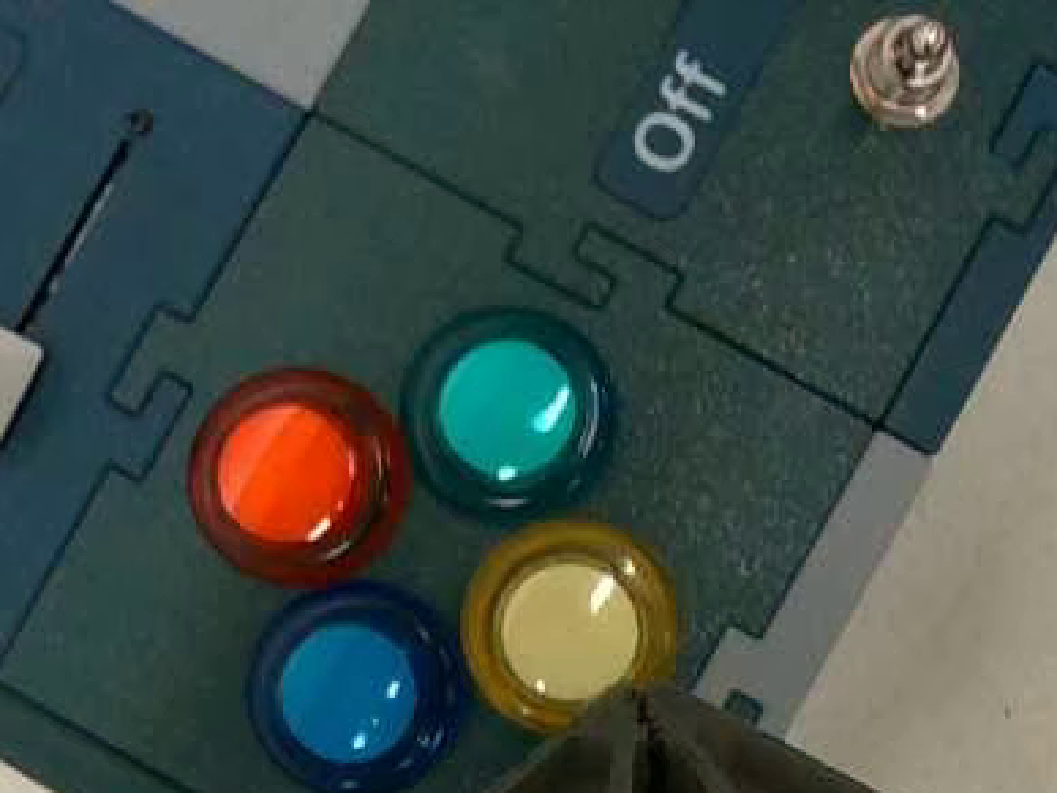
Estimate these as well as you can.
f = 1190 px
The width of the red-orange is 33 mm.
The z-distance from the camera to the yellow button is 173 mm.
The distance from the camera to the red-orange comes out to 173 mm.
